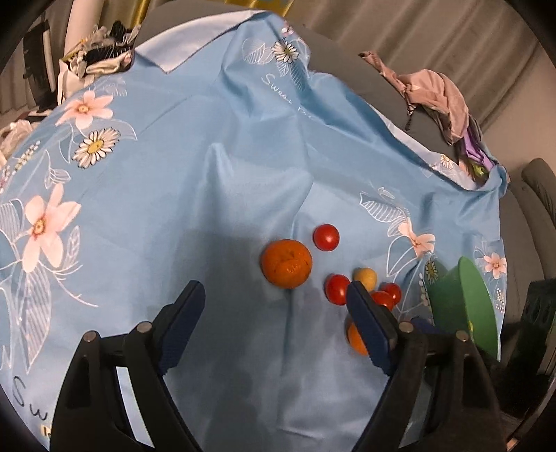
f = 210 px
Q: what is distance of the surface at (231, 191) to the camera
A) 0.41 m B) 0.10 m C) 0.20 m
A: C) 0.20 m
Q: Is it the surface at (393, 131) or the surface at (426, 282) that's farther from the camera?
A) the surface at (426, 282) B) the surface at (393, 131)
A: B) the surface at (393, 131)
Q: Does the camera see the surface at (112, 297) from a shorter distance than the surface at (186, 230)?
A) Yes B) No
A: A) Yes
